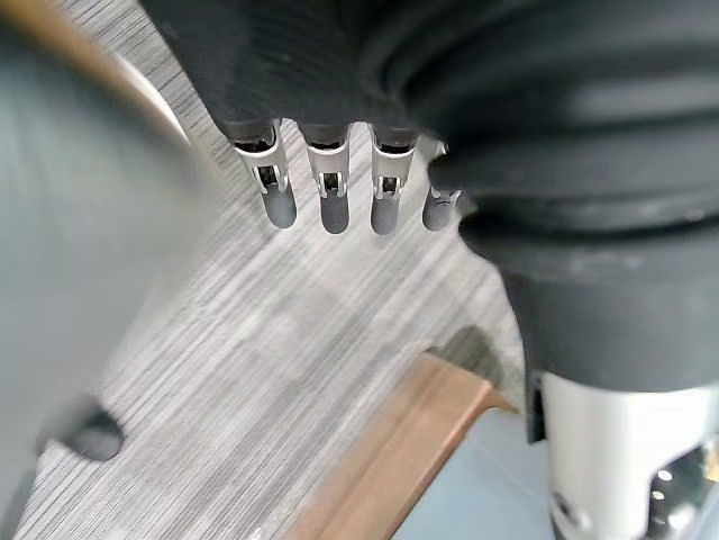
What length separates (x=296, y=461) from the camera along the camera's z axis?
0.648 meters

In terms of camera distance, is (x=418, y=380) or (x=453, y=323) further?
(x=453, y=323)

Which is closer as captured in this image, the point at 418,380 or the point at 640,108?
the point at 640,108

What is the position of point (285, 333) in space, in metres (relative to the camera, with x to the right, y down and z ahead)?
(-0.152, 0.094, 0.614)

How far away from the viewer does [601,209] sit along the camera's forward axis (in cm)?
4.4

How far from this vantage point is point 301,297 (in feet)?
2.033

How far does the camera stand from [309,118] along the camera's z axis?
87 mm

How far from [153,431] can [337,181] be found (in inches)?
22.75

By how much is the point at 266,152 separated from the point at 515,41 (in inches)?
3.99

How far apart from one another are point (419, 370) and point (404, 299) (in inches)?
5.78

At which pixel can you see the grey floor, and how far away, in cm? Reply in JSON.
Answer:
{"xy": [282, 360], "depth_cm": 61.7}

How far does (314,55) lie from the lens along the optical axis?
0.204 feet

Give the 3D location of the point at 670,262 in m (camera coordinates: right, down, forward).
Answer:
(0.036, -0.002, 0.041)

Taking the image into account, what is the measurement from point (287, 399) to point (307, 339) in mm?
117

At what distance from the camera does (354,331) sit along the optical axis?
673 mm

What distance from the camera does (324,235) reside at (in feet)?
2.053

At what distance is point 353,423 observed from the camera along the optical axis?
2.245ft

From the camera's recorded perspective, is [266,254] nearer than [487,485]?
No
